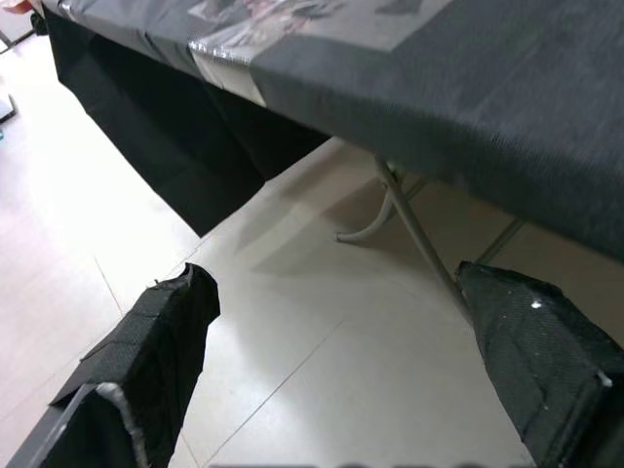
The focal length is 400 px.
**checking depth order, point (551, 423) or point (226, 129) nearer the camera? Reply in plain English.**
Point (551, 423), it seems.

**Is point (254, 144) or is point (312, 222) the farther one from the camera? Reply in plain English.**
Point (312, 222) is the farther one.

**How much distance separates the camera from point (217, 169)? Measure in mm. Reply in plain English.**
Estimated at 870 millimetres.

